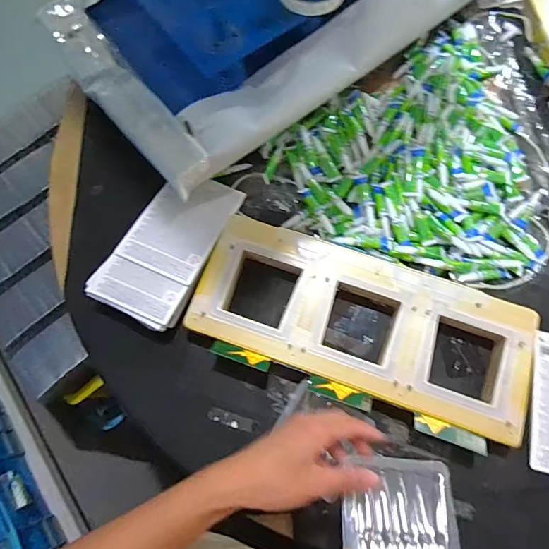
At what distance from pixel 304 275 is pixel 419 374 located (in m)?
0.186

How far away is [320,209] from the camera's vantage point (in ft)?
1.926

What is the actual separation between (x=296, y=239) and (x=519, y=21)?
582 mm

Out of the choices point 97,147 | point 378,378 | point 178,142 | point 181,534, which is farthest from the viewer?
point 97,147

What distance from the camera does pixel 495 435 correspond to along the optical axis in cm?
48.0

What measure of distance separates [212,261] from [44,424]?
51.6 cm

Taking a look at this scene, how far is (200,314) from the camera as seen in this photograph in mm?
538

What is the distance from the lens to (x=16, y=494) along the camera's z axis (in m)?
0.615

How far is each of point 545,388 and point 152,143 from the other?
61.6 centimetres

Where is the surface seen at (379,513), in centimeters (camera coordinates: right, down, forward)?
(9.6, 21.7, 38.8)

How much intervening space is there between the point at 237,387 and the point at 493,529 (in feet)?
1.140

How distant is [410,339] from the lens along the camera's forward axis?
1.690 feet

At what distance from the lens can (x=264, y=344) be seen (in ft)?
1.727

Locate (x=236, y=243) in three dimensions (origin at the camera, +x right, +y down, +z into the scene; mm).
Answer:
(-51, -43, 559)

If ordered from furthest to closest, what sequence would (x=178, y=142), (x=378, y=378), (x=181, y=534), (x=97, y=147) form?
(x=97, y=147), (x=178, y=142), (x=378, y=378), (x=181, y=534)

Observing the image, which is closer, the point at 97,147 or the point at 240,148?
the point at 240,148

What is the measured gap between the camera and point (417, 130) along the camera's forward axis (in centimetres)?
60.2

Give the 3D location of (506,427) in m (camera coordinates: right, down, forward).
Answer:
(0.270, 0.177, 0.481)

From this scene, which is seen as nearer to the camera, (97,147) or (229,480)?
(229,480)

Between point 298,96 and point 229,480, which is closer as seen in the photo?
point 229,480

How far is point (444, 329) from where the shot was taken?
55.2cm

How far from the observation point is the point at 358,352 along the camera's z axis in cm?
55.4

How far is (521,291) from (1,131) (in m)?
0.957
